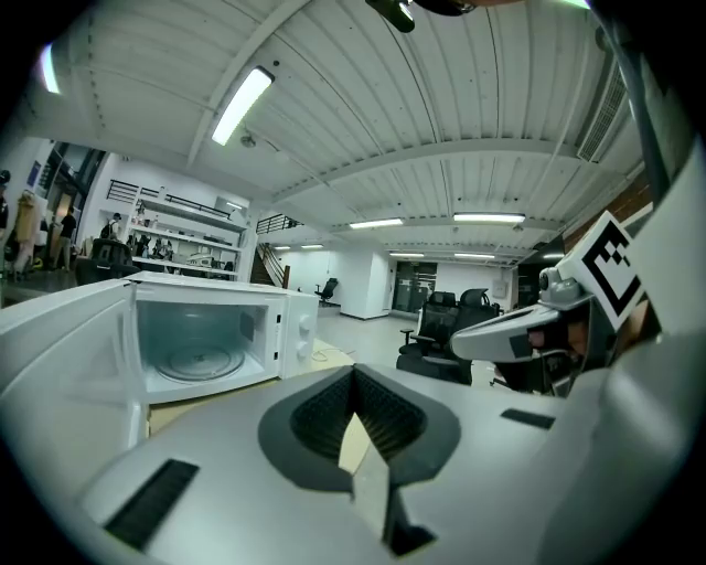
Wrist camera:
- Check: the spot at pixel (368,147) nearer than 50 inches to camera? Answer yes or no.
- no
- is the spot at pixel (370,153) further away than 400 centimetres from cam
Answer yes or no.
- no
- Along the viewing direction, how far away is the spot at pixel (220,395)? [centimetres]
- about 28.7 centimetres
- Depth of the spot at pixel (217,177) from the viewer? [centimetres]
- about 231.1 centimetres
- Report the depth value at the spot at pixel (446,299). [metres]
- about 1.915 metres
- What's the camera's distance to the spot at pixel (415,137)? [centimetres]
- about 155.2 centimetres
